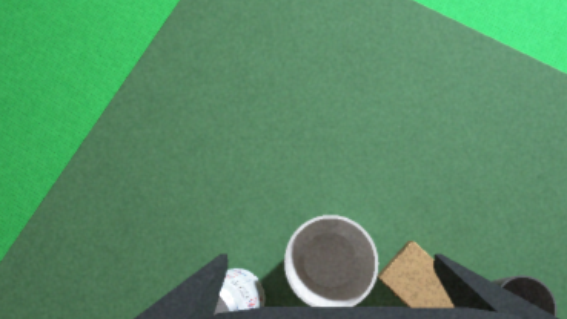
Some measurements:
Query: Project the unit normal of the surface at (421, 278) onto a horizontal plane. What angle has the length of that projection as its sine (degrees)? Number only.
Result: 0
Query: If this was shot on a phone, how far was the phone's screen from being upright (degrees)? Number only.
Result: 78
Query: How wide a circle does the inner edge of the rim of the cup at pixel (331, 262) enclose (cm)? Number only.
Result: 7
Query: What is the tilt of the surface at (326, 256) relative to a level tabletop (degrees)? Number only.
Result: 0
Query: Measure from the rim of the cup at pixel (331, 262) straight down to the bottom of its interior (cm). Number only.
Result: 6
